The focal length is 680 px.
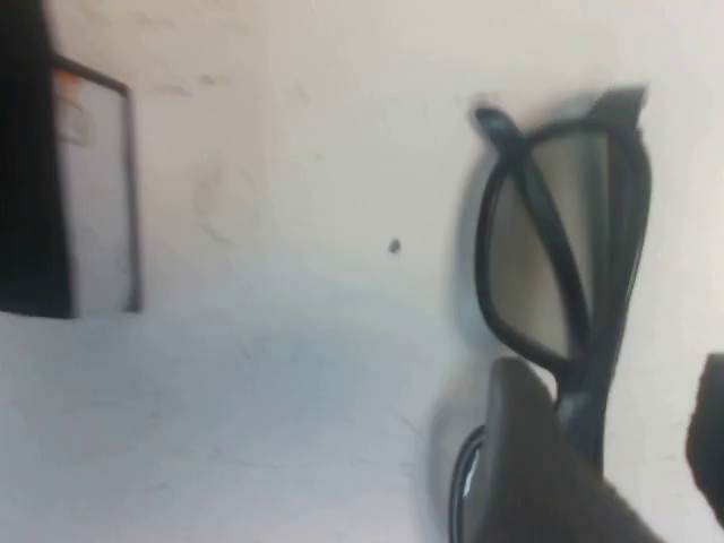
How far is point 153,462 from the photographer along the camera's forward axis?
21.6cm

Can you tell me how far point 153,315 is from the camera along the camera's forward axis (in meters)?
0.210

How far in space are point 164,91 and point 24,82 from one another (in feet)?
0.129

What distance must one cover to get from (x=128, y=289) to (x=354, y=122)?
0.085 m

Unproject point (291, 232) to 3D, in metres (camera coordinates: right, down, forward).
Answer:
(-0.018, -0.014, 0.200)

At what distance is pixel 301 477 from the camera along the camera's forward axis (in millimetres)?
209

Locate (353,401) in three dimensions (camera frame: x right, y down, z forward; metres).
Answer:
(0.000, 0.037, 0.204)

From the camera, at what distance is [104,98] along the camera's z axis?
0.190 meters

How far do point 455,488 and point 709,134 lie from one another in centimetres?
11.9

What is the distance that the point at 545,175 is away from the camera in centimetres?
18.7

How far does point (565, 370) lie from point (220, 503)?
0.370ft

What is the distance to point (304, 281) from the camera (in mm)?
201

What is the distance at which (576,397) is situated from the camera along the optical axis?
0.189m

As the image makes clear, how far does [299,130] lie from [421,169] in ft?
0.120

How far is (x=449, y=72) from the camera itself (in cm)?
18.5

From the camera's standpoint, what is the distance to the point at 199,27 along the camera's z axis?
192 millimetres

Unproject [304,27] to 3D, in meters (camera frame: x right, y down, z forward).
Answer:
(-0.013, -0.069, 0.188)

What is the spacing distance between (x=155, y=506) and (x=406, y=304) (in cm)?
10.4
